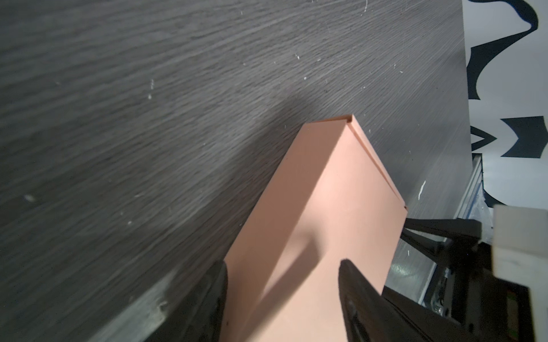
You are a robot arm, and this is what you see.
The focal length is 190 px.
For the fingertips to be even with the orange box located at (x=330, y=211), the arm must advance 2 cm.
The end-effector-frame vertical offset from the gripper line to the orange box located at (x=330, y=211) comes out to 2 cm up.
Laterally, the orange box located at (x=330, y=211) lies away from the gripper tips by 3 cm to the right.
